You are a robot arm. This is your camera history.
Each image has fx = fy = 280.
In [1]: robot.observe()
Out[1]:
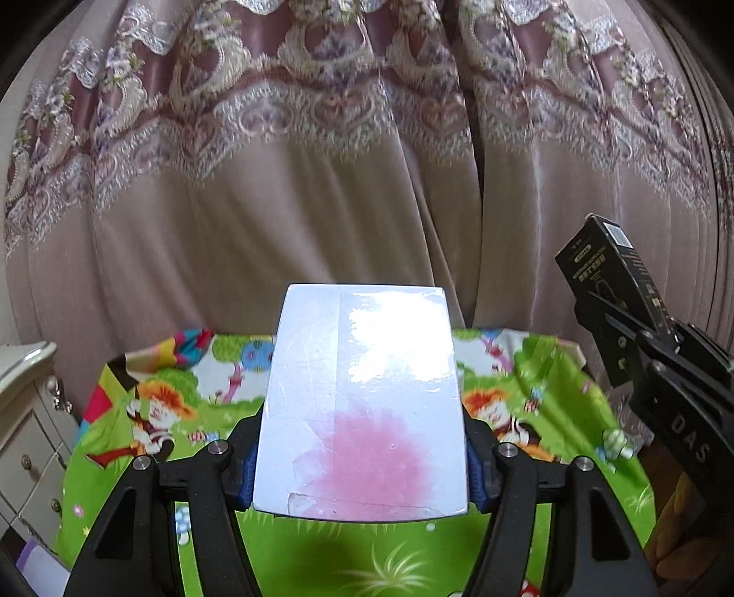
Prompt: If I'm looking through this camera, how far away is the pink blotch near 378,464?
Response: 7.5 cm

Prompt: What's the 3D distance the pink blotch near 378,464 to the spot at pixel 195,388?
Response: 58.4 cm

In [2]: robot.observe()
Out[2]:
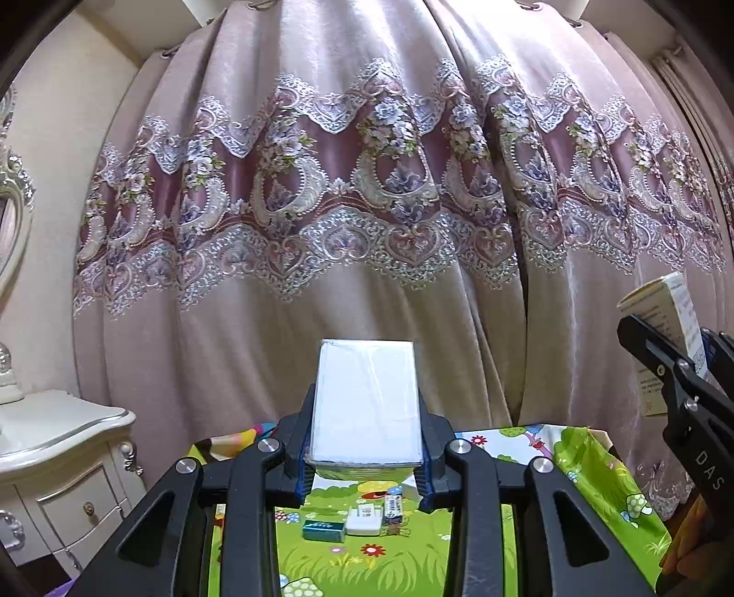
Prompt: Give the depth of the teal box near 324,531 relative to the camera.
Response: 36.6 cm

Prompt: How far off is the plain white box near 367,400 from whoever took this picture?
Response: 8.7 cm

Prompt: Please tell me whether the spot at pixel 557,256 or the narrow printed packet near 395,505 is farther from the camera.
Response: the spot at pixel 557,256

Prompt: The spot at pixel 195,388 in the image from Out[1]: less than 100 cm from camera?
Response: yes

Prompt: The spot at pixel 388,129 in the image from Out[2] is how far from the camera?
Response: 56.4 cm

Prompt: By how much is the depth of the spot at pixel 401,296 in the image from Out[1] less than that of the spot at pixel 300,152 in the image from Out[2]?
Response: 48.5 cm

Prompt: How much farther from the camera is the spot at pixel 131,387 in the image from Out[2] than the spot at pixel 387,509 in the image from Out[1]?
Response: 48.8 cm

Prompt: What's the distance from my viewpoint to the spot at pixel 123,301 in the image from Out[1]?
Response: 47.1 cm

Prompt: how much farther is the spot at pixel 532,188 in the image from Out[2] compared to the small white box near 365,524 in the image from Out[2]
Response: 12.9 cm

